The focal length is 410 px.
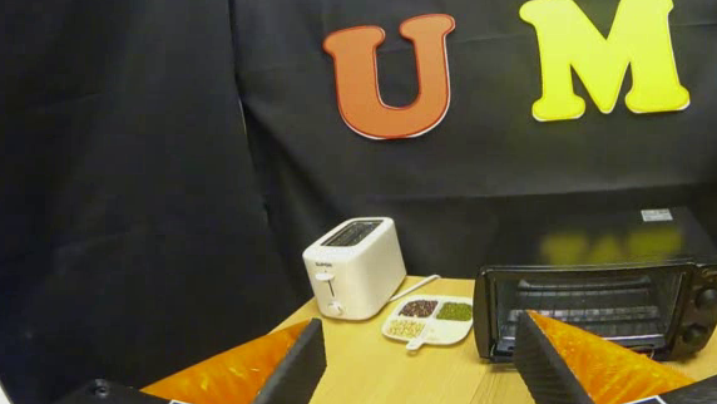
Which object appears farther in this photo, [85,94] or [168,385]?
[85,94]

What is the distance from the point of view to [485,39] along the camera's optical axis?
2.367ft

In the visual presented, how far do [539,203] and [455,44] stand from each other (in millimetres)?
414

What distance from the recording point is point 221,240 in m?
0.93

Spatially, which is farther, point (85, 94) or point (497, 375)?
point (85, 94)

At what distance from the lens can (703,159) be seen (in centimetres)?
57.0

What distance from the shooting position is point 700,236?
37.0 centimetres

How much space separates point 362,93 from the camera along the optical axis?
2.794 ft

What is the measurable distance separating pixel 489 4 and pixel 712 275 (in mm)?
702

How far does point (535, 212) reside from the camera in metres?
0.76

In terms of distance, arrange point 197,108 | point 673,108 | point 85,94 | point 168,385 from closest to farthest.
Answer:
point 168,385 < point 673,108 < point 85,94 < point 197,108

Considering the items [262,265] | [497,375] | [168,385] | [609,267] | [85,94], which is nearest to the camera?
[168,385]

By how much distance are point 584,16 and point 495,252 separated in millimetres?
570

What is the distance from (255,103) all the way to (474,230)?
1.971 ft

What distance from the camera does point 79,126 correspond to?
0.70 m

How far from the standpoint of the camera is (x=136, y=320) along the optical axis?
0.81m

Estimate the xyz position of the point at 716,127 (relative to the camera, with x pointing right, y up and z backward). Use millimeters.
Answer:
(694, 142, -540)

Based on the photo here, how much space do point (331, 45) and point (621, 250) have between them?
757 mm

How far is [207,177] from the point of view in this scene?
89.2cm

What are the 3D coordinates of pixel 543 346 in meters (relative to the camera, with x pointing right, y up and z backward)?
(0.058, -0.057, -0.116)

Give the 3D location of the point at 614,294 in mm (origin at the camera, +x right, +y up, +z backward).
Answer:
(379, -175, -509)

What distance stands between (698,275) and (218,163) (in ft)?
3.06
